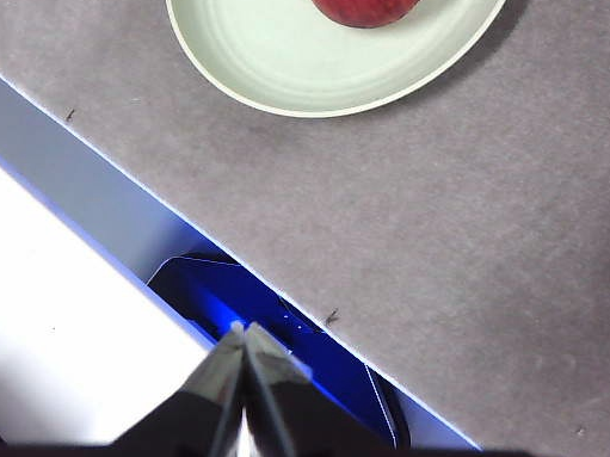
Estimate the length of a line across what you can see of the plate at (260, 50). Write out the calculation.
True size ~ 17.0 cm
Edges: (176, 35), (481, 35)
Size in the image = 481 - 176 = 305 px
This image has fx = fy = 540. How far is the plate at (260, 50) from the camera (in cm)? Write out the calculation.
Depth = focal length * true size / size in the image = 540 * 17.0 / 305 = 30.1 cm
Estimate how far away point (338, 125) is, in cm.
31.1
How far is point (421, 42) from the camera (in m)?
0.30
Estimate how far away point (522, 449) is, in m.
0.26
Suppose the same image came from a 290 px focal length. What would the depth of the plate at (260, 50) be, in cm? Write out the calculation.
Depth = focal length * true size / size in the image = 290 * 17.0 / 305 = 16.2 cm
